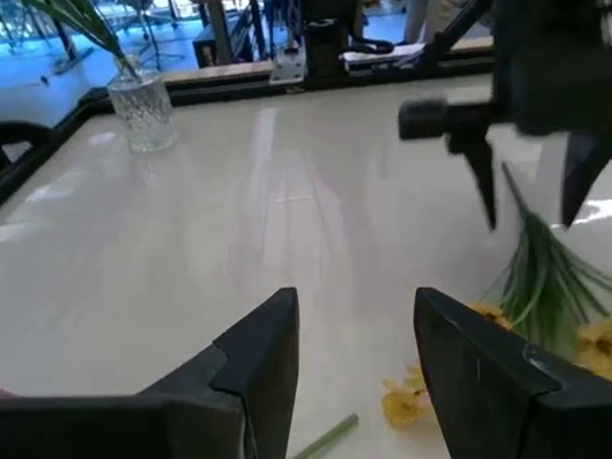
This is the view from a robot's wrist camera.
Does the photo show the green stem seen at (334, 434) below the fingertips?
yes
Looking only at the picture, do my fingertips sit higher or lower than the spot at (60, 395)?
higher
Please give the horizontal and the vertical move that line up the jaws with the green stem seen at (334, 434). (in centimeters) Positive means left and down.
0.1, 12.5
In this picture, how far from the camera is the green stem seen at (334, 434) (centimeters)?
23.4
